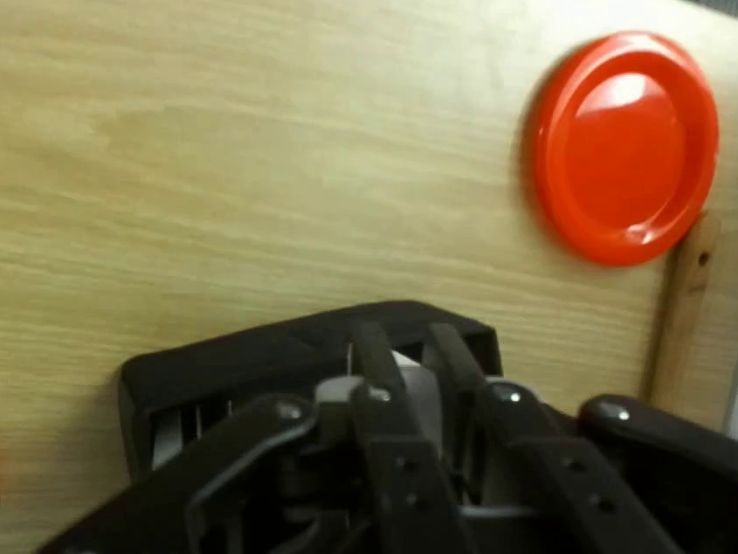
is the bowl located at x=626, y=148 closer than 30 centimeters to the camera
no
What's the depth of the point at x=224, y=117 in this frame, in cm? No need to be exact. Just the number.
29
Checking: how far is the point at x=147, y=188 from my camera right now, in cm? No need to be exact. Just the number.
28
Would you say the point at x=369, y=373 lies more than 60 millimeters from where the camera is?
yes
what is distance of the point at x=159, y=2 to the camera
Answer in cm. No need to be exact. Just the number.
27
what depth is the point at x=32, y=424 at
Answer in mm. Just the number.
274
